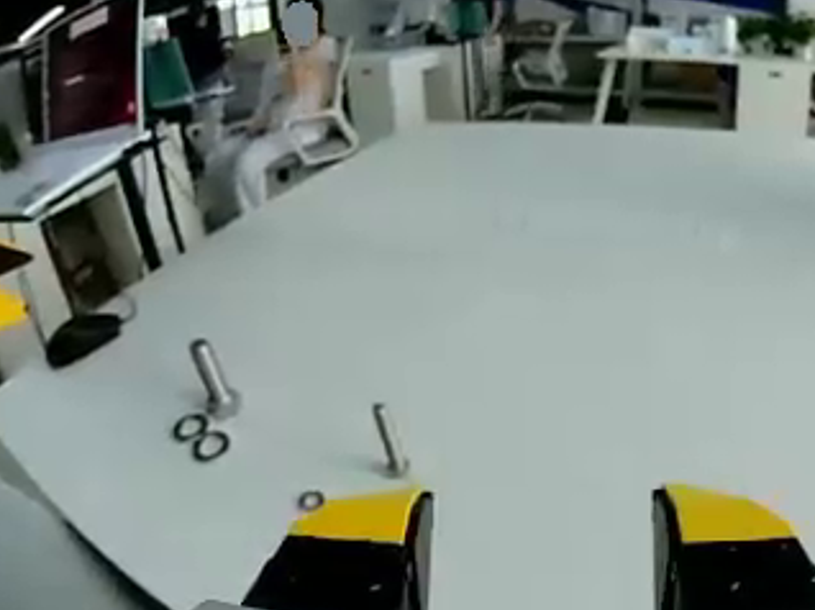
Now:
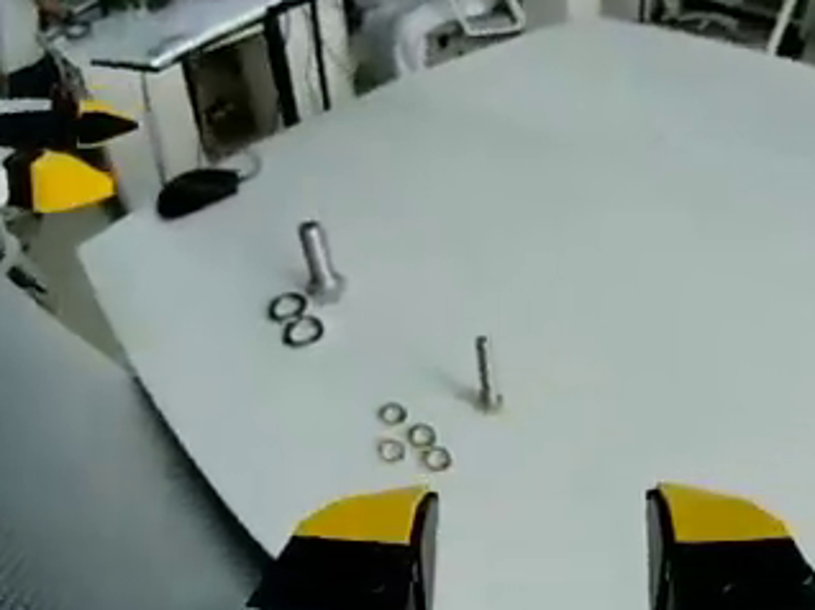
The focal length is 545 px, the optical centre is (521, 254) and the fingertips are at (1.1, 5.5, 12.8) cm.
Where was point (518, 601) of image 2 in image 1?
out of view
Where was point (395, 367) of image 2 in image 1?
[303, 461]
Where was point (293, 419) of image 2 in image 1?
[218, 524]
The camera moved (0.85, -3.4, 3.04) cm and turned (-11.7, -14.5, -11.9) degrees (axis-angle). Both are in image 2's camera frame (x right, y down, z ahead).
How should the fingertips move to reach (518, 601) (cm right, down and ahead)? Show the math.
In image 1: out of view, so can't triangulate
Depth by eye: about 23.8 cm
Right of the camera: about -0.1 cm
Down from the camera: about 17.8 cm
From the fingertips = (right, down, depth) - fingertips = (-0.1, 17.8, 23.8) - (1.1, 5.5, 12.8) = (-1.2, 12.3, 11.0) cm
Between the fingers? no
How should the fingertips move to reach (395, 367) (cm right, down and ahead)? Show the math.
In image 1: (303, 461)
Lens distortion: too large to triangulate
Depth by eye: about 37.2 cm
Right of the camera: about -8.9 cm
Down from the camera: about 8.0 cm
From the fingertips = (right, down, depth) - fingertips = (-8.9, 8.0, 37.2) - (1.1, 5.5, 12.8) = (-10.0, 2.5, 24.4) cm
Between the fingers? no
